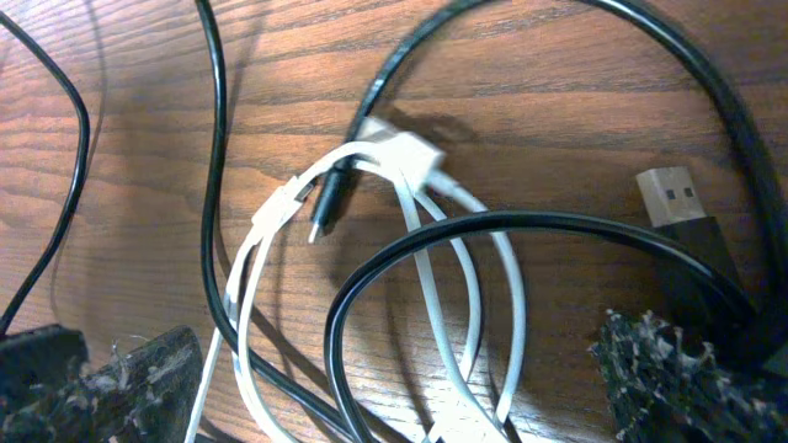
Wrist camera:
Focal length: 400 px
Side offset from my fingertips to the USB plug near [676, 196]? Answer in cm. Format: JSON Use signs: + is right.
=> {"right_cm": 6.6}
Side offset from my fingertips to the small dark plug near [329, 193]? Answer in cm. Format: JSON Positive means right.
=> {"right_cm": -2.0}
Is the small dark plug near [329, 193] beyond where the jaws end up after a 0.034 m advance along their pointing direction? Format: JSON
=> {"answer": true}
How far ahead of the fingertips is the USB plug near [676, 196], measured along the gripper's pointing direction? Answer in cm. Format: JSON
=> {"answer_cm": 1.4}
